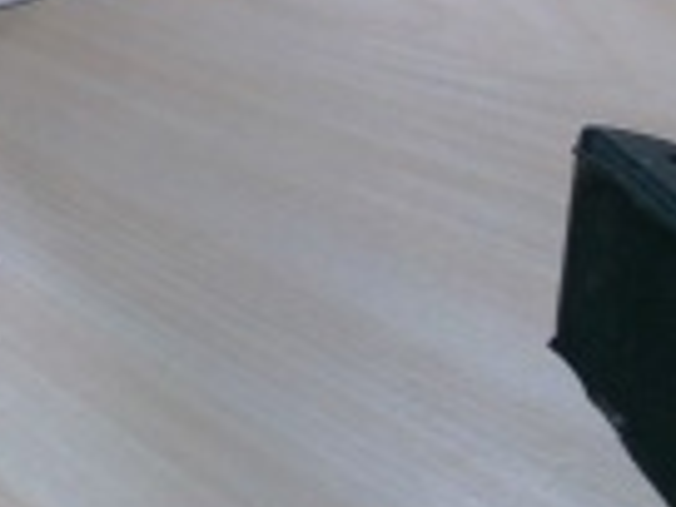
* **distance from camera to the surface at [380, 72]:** 0.225 metres
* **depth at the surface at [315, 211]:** 0.209 metres
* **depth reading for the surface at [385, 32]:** 0.231 metres
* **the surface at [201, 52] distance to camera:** 0.235 metres
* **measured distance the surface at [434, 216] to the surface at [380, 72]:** 0.037 metres
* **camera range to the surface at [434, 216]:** 0.206 metres
